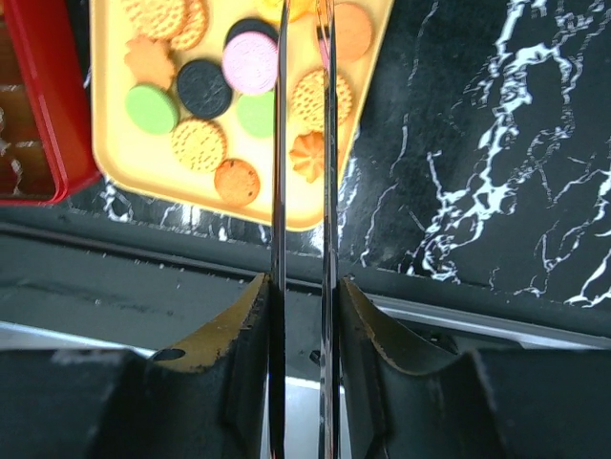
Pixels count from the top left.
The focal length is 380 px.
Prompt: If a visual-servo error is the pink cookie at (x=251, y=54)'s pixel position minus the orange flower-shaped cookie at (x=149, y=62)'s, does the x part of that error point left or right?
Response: right

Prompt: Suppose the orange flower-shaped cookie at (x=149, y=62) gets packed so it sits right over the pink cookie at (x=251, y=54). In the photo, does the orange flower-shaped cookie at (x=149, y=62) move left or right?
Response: right

